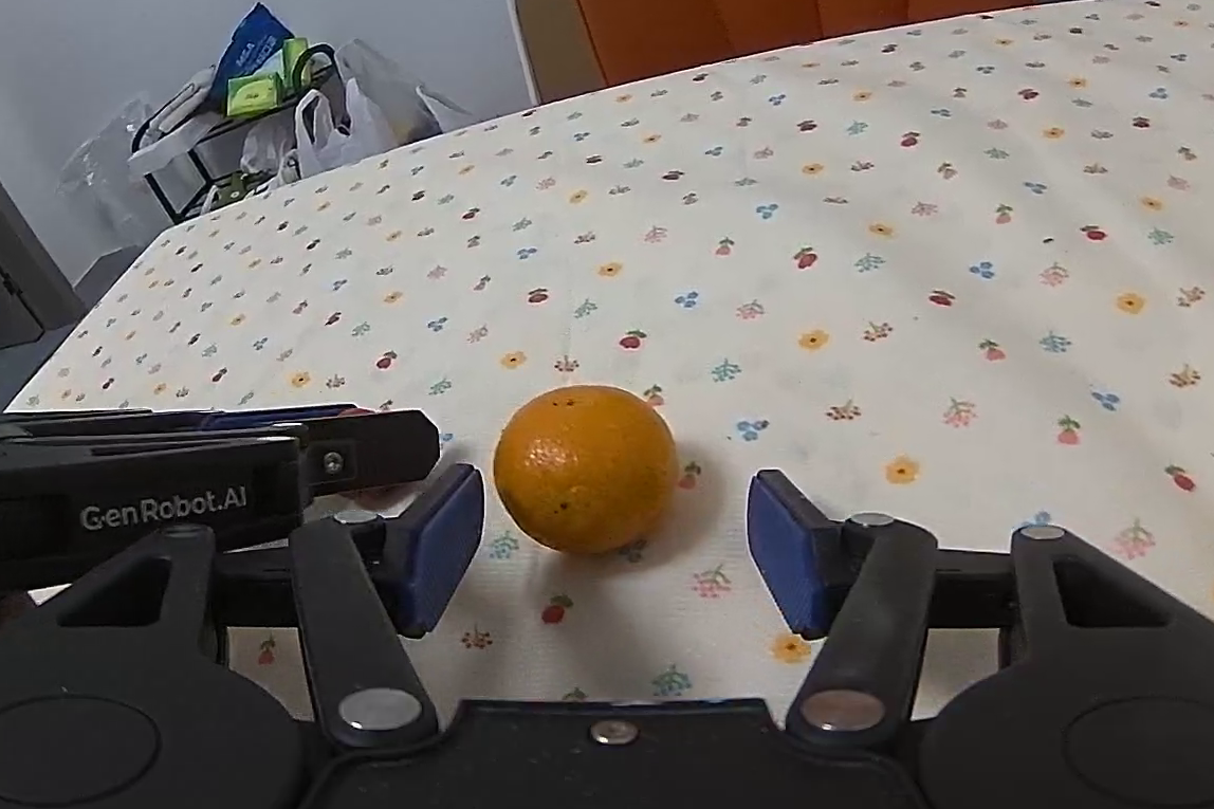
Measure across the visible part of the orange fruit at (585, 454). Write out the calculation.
Physical size ≈ 3.7 cm
Edge pixels: (585, 385), (585, 553)
Apparent size = 553 - 385 = 168 px
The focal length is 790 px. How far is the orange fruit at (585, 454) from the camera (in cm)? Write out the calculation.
Distance = focal length * physical size / apparent size = 790 * 3.7 / 168 = 17.4 cm
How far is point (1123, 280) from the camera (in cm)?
18.2
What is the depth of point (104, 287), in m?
2.370
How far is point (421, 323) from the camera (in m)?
0.276
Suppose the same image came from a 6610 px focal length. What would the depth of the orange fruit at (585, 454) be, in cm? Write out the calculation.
Distance = focal length * physical size / apparent size = 6610 * 3.7 / 168 = 145.6 cm
